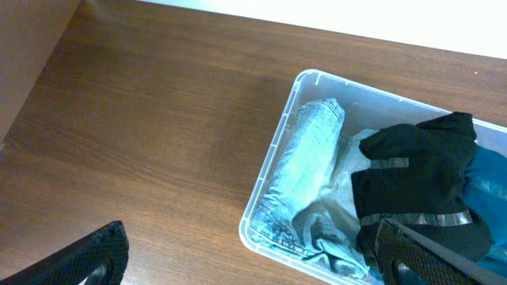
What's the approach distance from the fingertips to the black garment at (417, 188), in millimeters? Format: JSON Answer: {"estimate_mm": 184}
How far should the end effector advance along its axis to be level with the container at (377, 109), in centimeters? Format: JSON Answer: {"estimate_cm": 32.1}
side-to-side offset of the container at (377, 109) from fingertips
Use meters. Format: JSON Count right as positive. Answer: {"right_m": 0.196}
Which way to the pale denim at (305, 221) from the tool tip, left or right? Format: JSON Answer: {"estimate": "right"}
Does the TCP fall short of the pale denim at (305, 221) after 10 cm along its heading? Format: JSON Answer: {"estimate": true}
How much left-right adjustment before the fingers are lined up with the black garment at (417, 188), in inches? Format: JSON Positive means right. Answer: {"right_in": 7.8}
